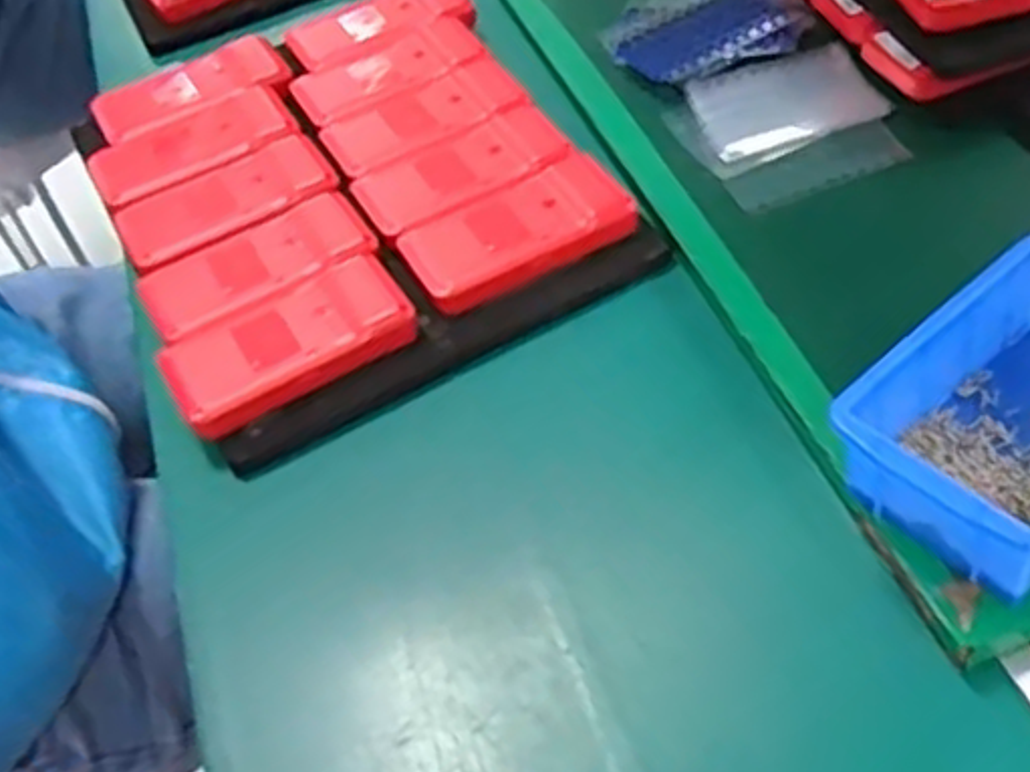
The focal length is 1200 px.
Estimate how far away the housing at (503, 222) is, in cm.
64.7
